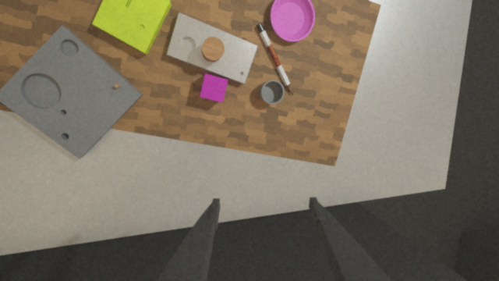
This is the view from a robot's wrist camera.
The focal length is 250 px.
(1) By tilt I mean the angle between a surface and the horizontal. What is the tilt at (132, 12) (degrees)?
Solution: 0 degrees
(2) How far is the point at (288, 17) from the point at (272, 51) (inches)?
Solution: 2.5 inches
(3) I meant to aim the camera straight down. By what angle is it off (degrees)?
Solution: 17 degrees
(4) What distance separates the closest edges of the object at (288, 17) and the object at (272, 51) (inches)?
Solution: 0.5 inches
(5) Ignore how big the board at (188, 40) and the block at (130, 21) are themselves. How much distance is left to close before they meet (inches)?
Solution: 0.7 inches
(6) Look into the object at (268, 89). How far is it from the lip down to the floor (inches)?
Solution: 0.8 inches
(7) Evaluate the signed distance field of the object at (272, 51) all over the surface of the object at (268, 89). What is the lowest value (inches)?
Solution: 0.5 inches
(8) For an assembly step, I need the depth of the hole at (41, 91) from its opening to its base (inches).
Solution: 0.3 inches
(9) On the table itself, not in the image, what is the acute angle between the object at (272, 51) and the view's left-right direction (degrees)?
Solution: 61 degrees
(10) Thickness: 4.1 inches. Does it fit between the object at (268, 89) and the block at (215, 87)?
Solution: no
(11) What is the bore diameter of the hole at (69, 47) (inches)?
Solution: 0.9 inches
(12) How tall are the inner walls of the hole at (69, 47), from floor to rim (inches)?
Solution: 0.3 inches
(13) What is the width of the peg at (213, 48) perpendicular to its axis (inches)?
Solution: 1.3 inches
